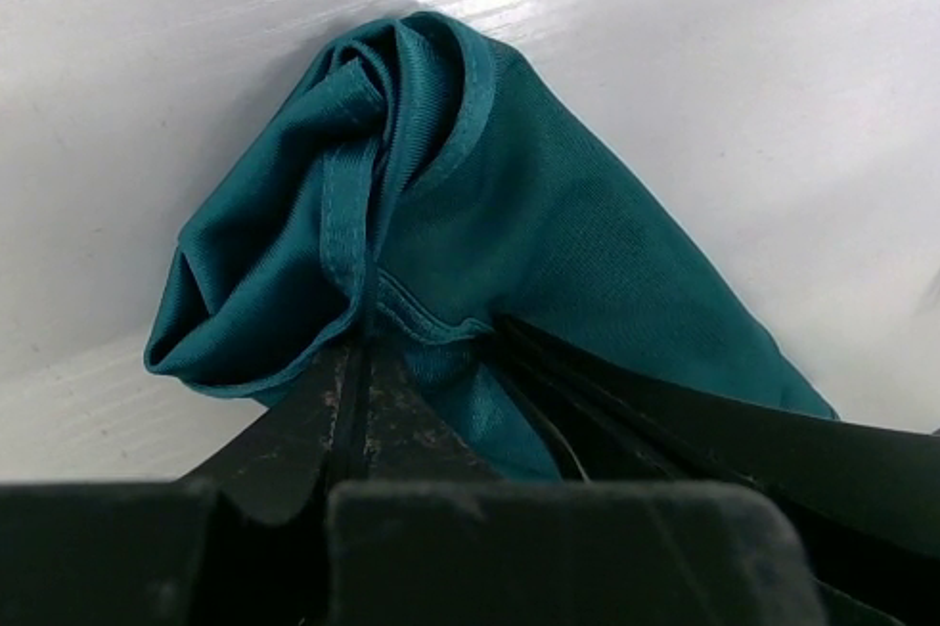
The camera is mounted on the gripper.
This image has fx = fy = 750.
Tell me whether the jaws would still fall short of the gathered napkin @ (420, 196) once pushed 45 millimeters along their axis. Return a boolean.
False
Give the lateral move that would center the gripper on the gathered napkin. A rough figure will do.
11 millimeters right
